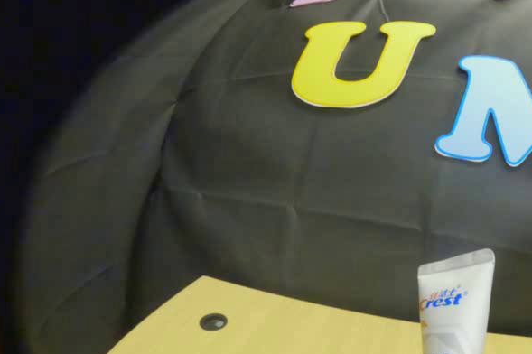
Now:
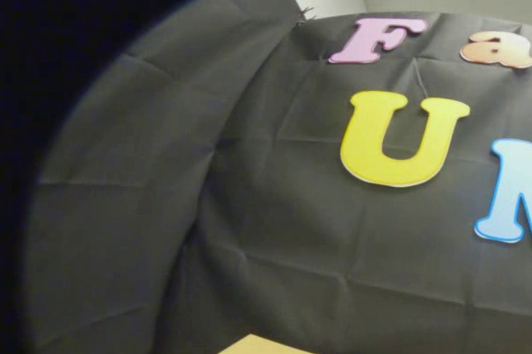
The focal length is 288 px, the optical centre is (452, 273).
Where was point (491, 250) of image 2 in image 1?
[454, 170]
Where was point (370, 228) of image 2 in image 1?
[319, 152]
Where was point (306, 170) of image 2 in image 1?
[257, 102]
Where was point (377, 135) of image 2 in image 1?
[330, 60]
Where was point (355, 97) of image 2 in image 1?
[311, 30]
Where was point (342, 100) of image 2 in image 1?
[298, 35]
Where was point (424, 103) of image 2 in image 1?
[384, 27]
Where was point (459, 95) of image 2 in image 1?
[425, 18]
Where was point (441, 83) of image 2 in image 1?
[406, 10]
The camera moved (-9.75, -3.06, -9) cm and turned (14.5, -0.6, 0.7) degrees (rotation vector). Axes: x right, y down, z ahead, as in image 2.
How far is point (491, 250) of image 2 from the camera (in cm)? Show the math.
Match in image 1: (454, 170)
Lens distortion: too large to triangulate
Depth: about 77.9 cm
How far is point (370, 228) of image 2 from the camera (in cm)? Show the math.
Match in image 1: (319, 152)
Lens distortion: too large to triangulate
Depth: about 74.7 cm
